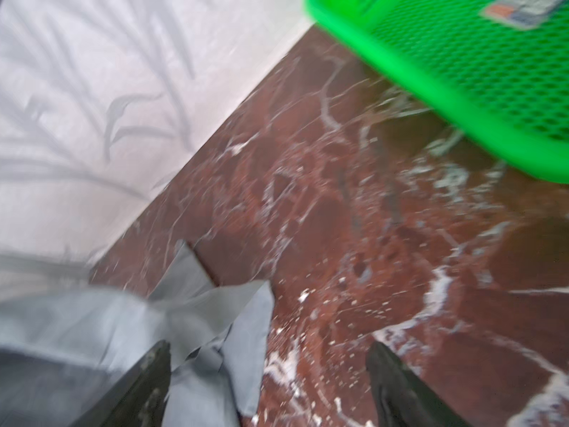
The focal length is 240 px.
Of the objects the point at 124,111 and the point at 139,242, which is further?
the point at 139,242

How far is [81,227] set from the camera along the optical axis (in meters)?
0.652

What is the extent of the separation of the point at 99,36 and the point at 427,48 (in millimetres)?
491

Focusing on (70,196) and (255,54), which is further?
(70,196)

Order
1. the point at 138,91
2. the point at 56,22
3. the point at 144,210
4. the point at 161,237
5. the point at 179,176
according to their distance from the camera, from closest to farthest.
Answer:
the point at 56,22 → the point at 138,91 → the point at 161,237 → the point at 179,176 → the point at 144,210

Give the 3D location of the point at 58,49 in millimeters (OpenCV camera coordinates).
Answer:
(-377, -256, 372)

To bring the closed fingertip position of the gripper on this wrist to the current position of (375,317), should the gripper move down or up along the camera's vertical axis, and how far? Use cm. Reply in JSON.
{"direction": "down", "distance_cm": 4.3}

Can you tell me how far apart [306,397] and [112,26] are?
0.575 m

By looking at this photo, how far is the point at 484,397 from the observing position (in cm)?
18.6

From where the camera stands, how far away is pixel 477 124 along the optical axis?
15.4 cm

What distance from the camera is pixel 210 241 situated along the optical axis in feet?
1.381

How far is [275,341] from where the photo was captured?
0.955 feet

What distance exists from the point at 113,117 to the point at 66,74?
0.094 meters

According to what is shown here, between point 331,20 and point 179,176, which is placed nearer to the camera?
point 331,20

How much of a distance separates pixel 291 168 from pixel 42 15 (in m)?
0.439

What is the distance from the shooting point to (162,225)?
1.778 ft

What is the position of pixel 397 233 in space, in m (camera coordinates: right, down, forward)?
(0.113, 0.019, 0.254)

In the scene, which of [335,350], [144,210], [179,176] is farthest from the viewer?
[144,210]

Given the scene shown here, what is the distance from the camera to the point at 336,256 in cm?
28.2

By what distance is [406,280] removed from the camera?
0.776ft

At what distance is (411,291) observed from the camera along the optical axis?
0.231 m

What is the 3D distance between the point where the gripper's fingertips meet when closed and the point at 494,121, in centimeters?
17.2

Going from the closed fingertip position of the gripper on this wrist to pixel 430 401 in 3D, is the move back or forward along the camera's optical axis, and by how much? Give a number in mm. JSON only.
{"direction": "back", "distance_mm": 27}

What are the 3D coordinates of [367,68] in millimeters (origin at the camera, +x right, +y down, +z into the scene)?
(111, -186, 342)

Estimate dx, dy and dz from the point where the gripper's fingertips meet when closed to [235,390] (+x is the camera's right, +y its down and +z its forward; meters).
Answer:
(-0.054, 0.158, 0.204)

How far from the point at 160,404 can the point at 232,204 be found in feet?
1.147

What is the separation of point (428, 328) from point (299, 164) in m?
0.238
